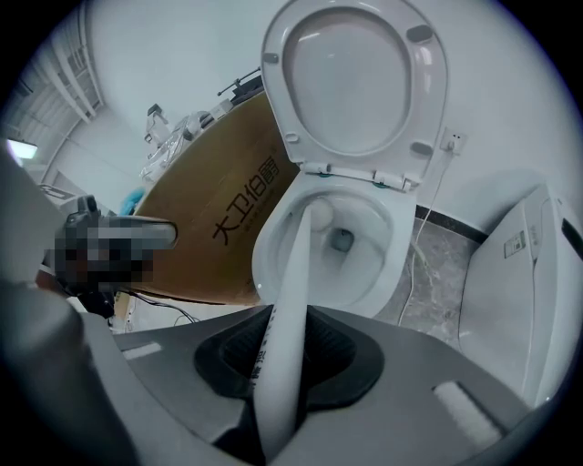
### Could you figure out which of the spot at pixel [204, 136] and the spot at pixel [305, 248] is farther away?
the spot at pixel [204, 136]

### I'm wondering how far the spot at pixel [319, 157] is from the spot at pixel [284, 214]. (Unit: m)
~0.187 meters

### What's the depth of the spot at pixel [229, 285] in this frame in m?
~0.490 meters

